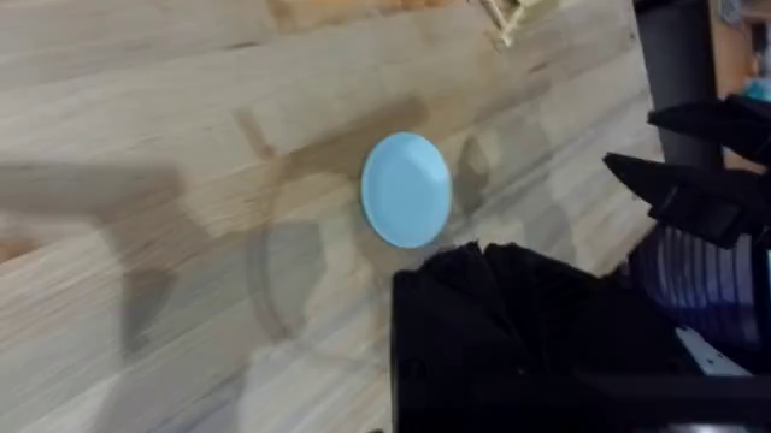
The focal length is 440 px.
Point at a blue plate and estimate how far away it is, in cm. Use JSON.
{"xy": [407, 190], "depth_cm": 43.8}
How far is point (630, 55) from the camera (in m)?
0.76
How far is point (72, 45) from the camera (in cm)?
27.9
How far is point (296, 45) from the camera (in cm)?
37.3
